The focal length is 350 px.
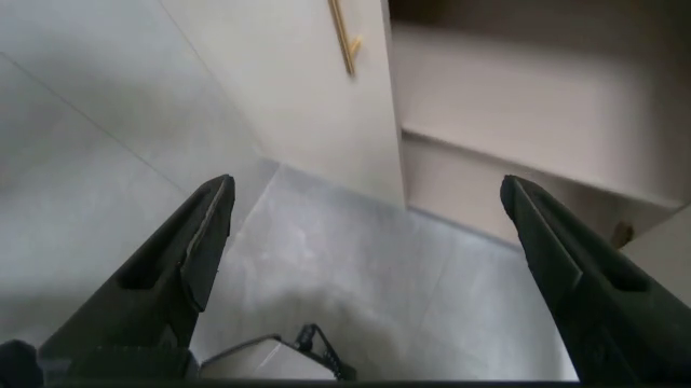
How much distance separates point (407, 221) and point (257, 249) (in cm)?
42.6

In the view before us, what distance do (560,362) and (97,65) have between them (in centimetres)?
104.3

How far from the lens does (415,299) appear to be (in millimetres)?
872

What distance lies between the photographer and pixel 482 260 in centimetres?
88.8

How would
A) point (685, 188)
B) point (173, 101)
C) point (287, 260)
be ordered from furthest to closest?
1. point (287, 260)
2. point (173, 101)
3. point (685, 188)

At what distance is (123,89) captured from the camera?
0.60 m

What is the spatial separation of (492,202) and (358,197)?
363 mm

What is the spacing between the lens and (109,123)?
61.4cm

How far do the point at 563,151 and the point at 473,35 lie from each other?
28.7 centimetres

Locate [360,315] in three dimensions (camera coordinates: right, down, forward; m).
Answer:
(0.042, 0.304, 0.878)

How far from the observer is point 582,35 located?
0.63 meters

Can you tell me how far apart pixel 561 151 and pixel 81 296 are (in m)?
0.88

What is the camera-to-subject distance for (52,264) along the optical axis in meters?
0.62

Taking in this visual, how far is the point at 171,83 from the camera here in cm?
66.9

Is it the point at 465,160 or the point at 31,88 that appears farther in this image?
the point at 465,160

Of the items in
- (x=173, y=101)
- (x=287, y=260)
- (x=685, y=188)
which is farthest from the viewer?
(x=287, y=260)

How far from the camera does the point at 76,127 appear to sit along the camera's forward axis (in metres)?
0.57

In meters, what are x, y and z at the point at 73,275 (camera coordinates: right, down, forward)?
(-0.499, 0.153, 0.653)

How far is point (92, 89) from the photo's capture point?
56.6cm

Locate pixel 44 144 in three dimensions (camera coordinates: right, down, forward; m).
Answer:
(-0.463, -0.075, 0.547)

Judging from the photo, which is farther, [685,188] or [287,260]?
[287,260]

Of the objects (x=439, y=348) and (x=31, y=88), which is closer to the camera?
(x=31, y=88)

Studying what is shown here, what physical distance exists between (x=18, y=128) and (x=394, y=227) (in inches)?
30.79
